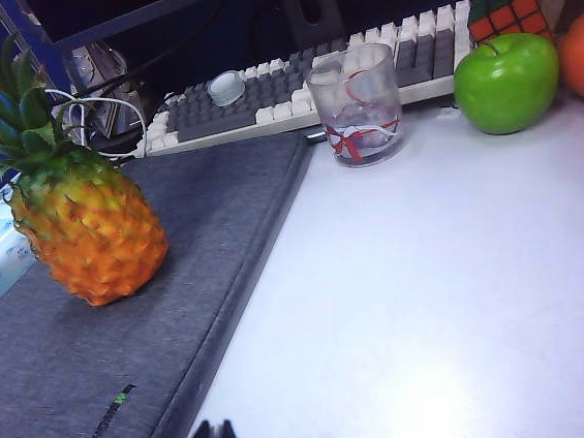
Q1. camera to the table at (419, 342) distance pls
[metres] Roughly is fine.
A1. 0.29 m or so.

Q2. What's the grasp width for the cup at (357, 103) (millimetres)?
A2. Something like 72 mm.

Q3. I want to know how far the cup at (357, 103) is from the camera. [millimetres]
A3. Close to 417 mm.

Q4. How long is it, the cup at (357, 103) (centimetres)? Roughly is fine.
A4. Somewhere around 11 cm.

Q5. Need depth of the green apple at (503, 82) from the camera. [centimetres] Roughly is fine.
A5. 37 cm or so.

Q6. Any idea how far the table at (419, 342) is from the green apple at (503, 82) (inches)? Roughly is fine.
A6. Close to 9 in.

